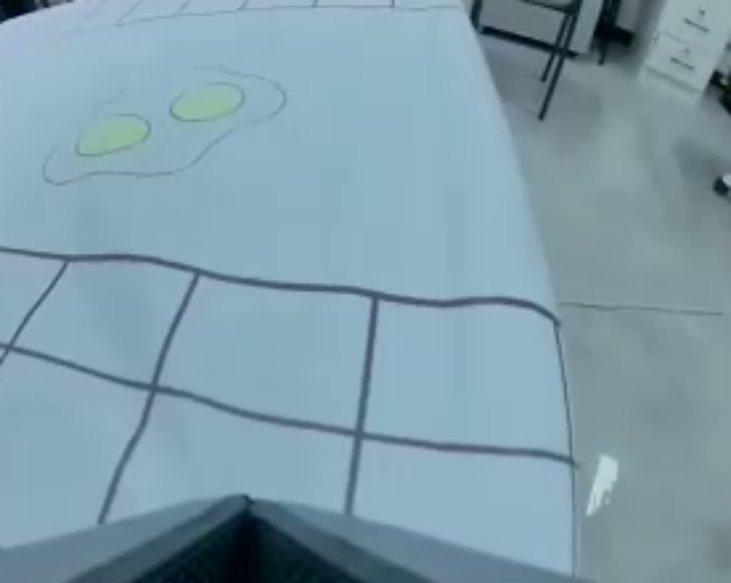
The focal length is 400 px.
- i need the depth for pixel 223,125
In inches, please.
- roughly 8.1 in
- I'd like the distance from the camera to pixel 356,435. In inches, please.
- roughly 4.6 in
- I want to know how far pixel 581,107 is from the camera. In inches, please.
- roughly 59.0 in
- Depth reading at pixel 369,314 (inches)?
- roughly 5.6 in
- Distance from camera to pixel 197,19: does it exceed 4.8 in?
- yes
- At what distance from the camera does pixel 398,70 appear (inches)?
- roughly 9.6 in
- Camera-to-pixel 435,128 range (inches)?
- roughly 8.2 in
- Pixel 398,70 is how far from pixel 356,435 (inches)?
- roughly 8.9 in
